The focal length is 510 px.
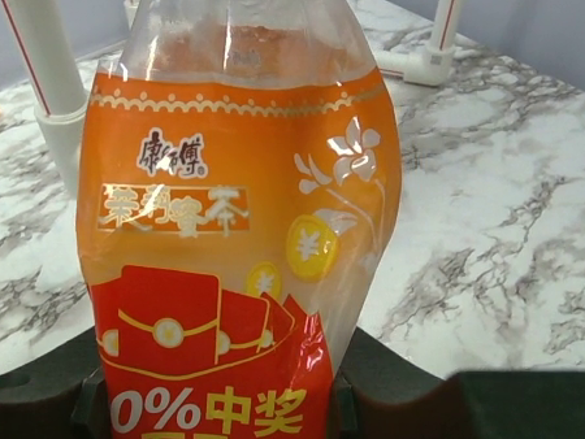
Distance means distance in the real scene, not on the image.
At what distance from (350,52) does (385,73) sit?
54.8 centimetres

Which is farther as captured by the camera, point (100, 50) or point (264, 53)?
point (100, 50)

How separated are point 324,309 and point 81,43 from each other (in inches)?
26.32

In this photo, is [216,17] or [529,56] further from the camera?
[529,56]

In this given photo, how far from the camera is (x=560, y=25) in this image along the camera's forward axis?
63.6cm

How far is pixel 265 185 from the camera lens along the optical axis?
0.242 ft

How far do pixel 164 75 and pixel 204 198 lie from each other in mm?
20

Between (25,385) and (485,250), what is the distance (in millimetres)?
425

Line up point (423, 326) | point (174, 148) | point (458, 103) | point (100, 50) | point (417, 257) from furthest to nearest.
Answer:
point (100, 50) → point (458, 103) → point (417, 257) → point (423, 326) → point (174, 148)

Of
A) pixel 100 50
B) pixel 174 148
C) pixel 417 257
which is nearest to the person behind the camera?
pixel 174 148

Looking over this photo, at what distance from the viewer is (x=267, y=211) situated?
0.241 feet

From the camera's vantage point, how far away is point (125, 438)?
0.250 ft

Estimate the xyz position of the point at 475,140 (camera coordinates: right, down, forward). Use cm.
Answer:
(18.9, -8.2, 54.3)

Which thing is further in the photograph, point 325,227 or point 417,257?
point 417,257

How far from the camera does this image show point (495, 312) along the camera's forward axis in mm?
402

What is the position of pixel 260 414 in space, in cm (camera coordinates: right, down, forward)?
(-0.5, 2.9, 7.4)

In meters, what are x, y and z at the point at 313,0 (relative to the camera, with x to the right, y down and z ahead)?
(0.004, -0.038, 0.089)

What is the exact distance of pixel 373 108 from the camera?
3.49 inches

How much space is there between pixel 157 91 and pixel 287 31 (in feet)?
0.083

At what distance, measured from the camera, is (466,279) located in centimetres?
42.2

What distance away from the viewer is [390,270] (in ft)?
1.394

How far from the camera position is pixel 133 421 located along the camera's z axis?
0.076 meters

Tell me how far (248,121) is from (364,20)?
0.701m
